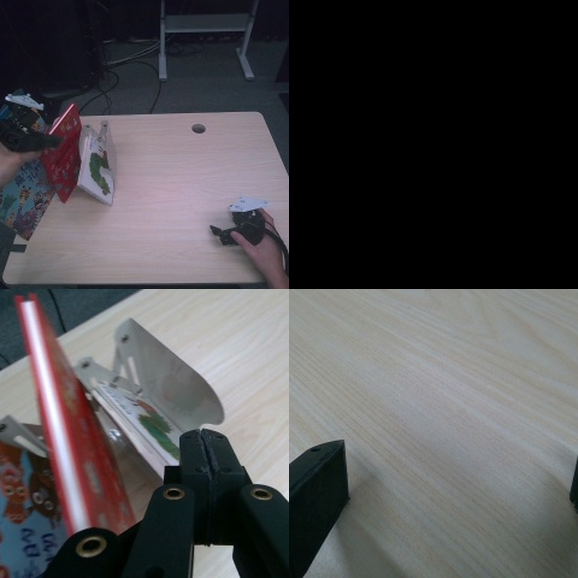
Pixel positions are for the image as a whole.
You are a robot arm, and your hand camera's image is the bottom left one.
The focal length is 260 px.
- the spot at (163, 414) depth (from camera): 15.7 inches
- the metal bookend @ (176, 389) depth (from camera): 11.8 inches
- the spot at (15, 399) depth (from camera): 18.0 inches
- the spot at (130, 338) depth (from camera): 11.5 inches
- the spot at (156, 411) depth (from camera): 15.2 inches
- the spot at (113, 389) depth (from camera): 13.0 inches
